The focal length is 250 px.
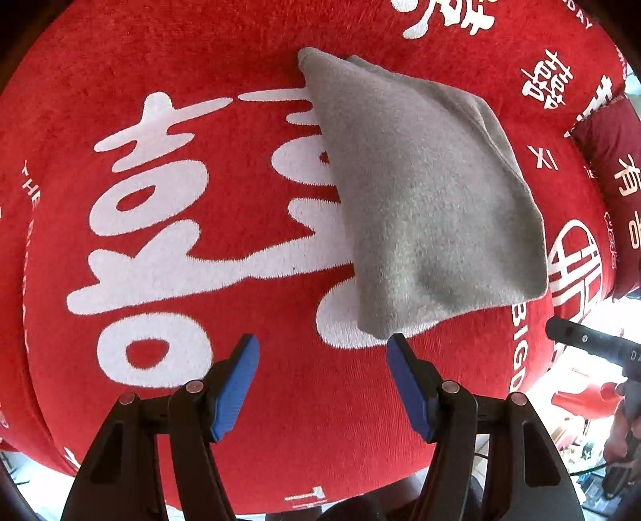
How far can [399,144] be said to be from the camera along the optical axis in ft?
0.526

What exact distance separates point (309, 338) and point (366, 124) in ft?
0.558

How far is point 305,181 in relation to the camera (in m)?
0.202

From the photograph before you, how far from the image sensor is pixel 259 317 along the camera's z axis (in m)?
0.179

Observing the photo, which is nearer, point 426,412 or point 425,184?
point 426,412

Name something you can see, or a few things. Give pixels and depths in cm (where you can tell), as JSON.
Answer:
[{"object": "dark red pillow", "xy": [609, 160]}, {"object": "small grey fleece garment", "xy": [421, 188], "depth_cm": 15.5}, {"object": "red blanket", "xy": [160, 60]}]

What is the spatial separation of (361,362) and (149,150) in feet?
0.964

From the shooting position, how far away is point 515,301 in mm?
174

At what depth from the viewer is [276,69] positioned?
0.214 meters

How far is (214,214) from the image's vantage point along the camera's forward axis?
187 mm

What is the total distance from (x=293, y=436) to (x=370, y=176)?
0.207 metres

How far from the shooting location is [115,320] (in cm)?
15.6

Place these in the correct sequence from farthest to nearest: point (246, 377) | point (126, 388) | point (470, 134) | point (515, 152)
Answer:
point (515, 152) > point (470, 134) > point (126, 388) > point (246, 377)

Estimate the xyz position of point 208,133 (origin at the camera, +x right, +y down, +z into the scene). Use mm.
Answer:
(-115, -140, 202)

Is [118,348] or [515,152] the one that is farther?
[515,152]

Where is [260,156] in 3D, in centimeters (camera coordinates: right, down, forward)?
(-5.7, -10.6, 20.3)

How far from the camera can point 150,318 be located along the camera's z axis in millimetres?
163

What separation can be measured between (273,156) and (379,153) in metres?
0.098
